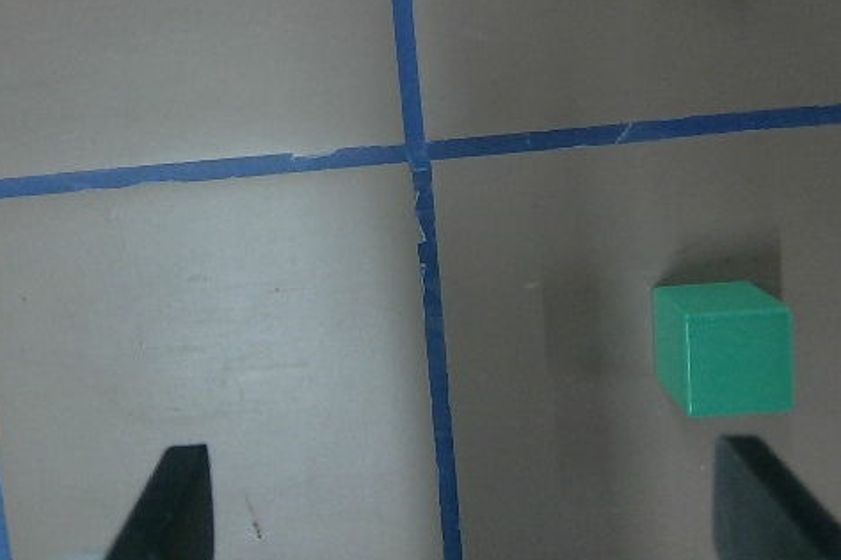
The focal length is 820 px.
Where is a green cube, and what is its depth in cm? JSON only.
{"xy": [724, 347], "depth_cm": 37.1}
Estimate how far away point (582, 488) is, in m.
0.432
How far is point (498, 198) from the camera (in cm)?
41.4
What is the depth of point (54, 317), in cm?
42.3
